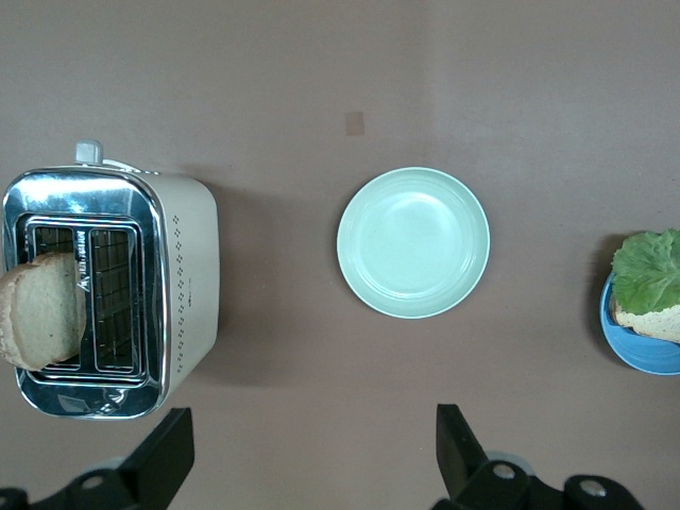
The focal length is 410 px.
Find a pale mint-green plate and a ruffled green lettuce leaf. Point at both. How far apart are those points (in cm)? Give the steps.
Pale mint-green plate: pixel (414, 241), depth ≈ 55.1 cm
Ruffled green lettuce leaf: pixel (645, 284), depth ≈ 52.5 cm
Gap in the image plane ≈ 29.8 cm
Depth gap = 55.1 − 52.5 = 2.6 cm
Straight-line distance = √(gap in the image plane² + depth gap²) = √(29.8² + 2.6²) = 29.9 cm
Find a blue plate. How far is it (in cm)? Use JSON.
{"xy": [650, 355], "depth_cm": 56.9}
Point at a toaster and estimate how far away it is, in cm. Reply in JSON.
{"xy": [138, 228], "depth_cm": 37.6}
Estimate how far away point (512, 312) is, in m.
0.574
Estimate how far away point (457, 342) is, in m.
0.581
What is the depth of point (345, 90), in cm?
52.9
